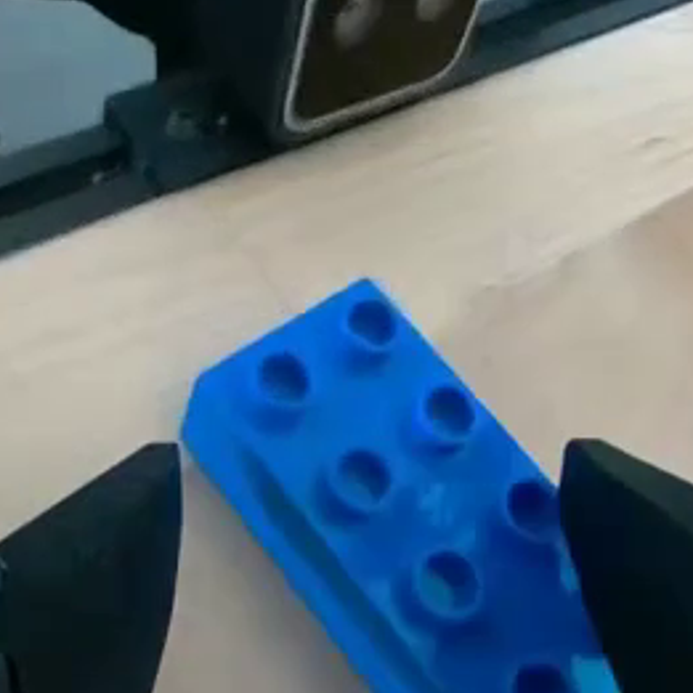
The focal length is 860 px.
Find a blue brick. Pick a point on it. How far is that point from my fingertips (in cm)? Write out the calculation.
Where the fingertips would meet: pixel (372, 476), depth ≈ 10.9 cm
Blue brick: pixel (404, 540), depth ≈ 11.6 cm
Ahead = object depth - fingertip depth = 11.6 - 10.9 = 0.7 cm
Right of the fingertips ≈ 0.5 cm
Down from the fingertips ≈ 1.0 cm
Distance = √(ahead² + right² + down²) = √(0.7² + 0.5² + 1.0²) = 1.3 cm
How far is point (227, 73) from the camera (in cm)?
16.1
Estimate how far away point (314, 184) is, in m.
0.18
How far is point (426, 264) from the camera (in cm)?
17.1
